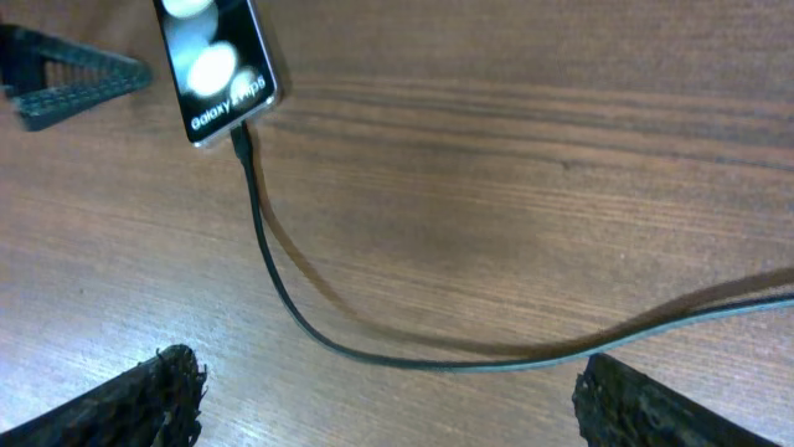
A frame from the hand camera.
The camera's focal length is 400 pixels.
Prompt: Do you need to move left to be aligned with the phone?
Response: Yes

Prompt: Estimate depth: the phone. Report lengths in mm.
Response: Approximately 259 millimetres

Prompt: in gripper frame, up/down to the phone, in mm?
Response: Up: 60 millimetres

